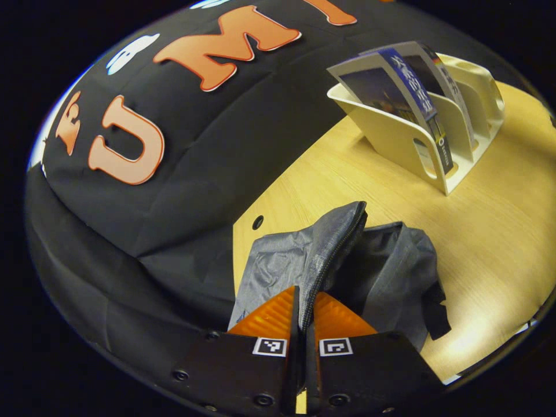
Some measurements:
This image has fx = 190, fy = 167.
Out of pixel (190,168) and pixel (377,93), which one is the farther away?
Pixel (190,168)

what is distance of pixel (232,98) to the camera
Answer in cm.
Around 47.2 cm

Please report the distance between the lens and the shelf located at (399,139). Answer in cm.
Around 22.0 cm

Between pixel (190,317) and the shelf located at (399,139), how far is it (cm)?
Around 108.2 cm

Please report the distance between the lens and pixel (324,138). Answer in cm.
Around 63.7 cm

